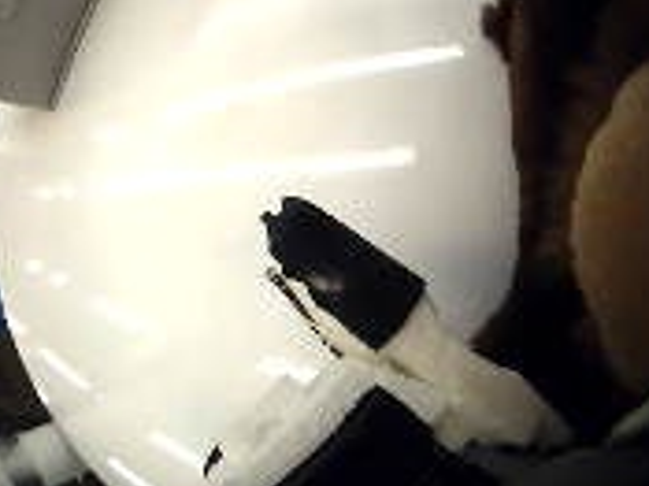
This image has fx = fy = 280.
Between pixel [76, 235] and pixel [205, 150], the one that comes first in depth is pixel [205, 150].
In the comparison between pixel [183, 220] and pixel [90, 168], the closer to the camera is pixel [183, 220].
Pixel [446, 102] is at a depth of 107 millimetres.
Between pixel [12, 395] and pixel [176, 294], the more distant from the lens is pixel [12, 395].
